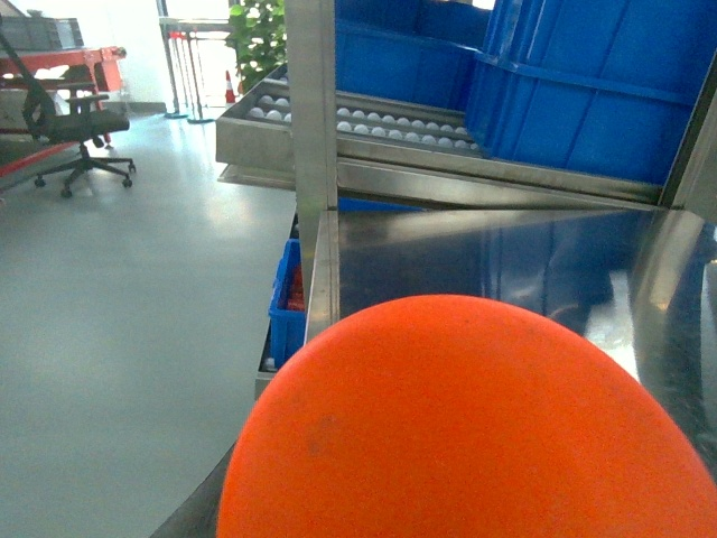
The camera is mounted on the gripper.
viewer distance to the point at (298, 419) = 0.07 m
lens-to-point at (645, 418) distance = 0.07 m
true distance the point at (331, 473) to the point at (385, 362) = 0.02 m
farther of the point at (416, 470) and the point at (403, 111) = the point at (403, 111)
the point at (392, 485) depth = 0.06 m
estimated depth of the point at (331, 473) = 0.06 m
